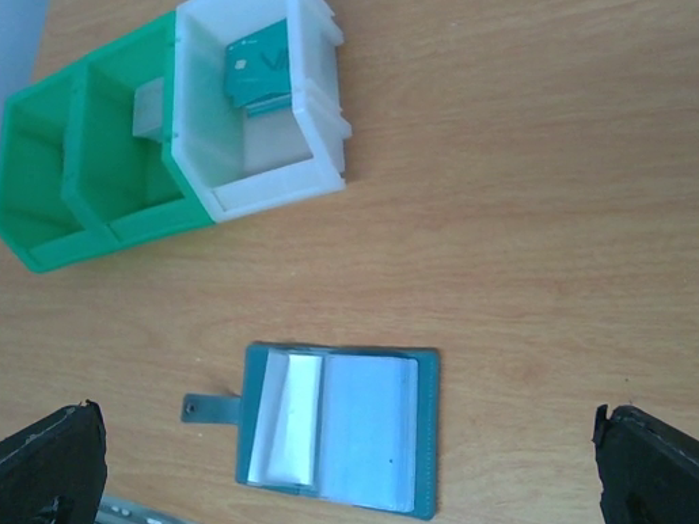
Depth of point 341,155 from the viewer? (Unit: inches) Approx. 15.3 in.
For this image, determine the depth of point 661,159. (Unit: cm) Approx. 31.7 cm.
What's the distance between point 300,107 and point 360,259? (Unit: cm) Approx. 11.9 cm.
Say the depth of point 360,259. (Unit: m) Approx. 0.400 m.
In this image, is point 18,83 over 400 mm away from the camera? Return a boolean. True
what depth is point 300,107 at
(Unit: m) Approx. 0.350 m.
